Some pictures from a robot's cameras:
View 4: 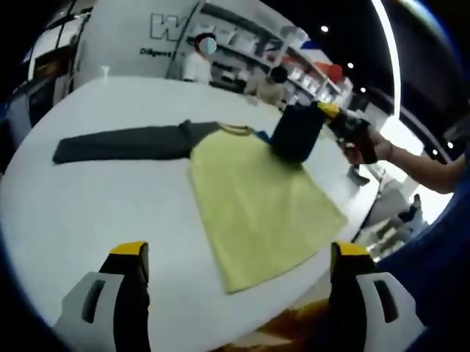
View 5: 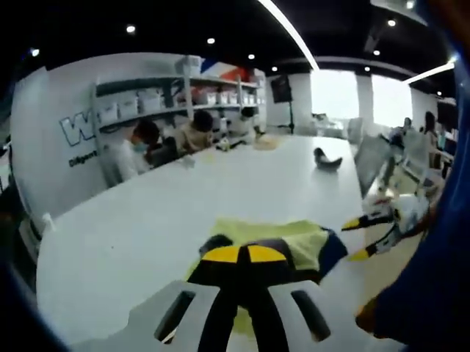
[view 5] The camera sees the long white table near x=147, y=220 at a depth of 18.3 inches.
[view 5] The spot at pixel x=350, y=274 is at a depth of 8.5 inches.
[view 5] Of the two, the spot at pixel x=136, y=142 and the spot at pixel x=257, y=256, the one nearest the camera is the spot at pixel x=257, y=256.
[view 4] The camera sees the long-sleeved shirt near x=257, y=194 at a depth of 11.9 inches.
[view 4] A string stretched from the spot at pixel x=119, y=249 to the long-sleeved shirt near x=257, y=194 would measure 10.1 inches.
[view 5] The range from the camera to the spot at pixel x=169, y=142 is 88.2 inches.
